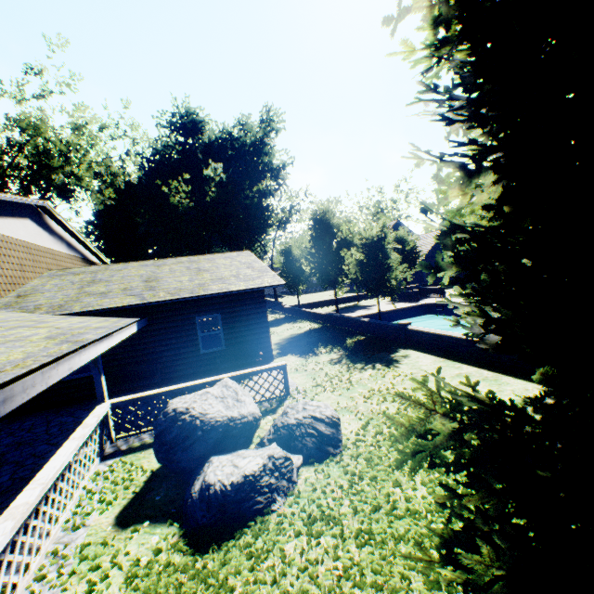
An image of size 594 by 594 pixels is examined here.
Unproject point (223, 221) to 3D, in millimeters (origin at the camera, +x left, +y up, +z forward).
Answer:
(10264, 10522, 41312)

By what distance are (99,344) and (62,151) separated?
3089 cm

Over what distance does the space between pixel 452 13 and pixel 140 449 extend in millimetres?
9498

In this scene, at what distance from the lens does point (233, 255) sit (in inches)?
696

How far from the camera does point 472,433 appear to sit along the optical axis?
11.5 feet

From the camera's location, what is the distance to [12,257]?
12555 millimetres

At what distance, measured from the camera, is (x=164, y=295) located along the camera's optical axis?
36.7ft

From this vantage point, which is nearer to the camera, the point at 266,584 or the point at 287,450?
the point at 266,584

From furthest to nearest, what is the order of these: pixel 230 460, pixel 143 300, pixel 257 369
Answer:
pixel 143 300 > pixel 257 369 > pixel 230 460

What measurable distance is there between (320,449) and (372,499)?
154cm

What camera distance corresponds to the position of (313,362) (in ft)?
41.4

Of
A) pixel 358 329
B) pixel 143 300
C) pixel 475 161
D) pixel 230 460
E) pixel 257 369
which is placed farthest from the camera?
pixel 358 329

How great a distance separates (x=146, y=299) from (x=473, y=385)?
415 inches

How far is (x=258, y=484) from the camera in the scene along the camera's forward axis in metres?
4.81

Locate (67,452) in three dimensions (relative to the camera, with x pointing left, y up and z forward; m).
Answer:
(4.10, -2.77, 5.30)

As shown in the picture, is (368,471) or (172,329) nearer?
(368,471)

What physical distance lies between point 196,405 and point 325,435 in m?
2.72

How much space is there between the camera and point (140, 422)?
808cm

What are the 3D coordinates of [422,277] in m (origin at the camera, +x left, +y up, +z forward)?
(-17.29, 2.74, 40.84)

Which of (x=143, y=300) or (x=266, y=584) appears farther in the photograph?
(x=143, y=300)

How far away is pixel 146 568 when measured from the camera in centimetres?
399

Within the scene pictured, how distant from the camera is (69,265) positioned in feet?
59.5

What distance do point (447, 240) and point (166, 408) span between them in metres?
5.94
